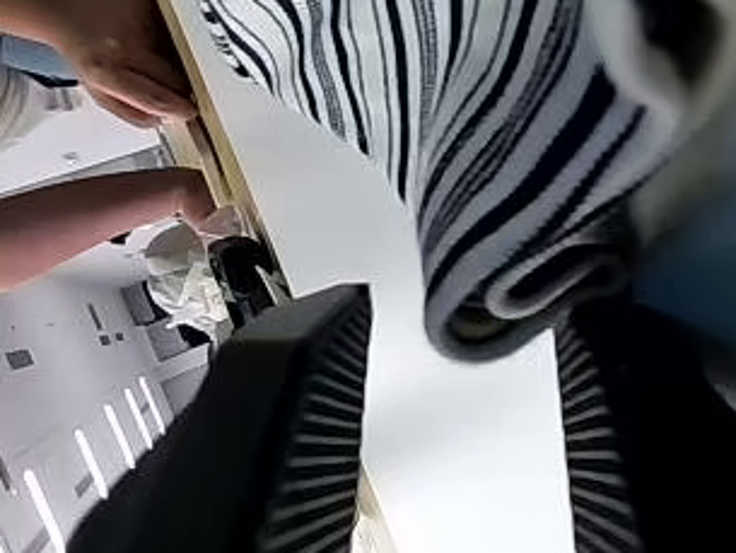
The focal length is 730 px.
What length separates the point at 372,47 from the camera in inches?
4.55

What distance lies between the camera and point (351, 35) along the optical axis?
4.79 inches

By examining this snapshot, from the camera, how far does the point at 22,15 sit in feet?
2.093

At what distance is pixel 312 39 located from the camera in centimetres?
13.9

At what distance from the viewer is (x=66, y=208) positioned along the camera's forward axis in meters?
0.930

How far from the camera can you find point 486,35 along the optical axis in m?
0.085
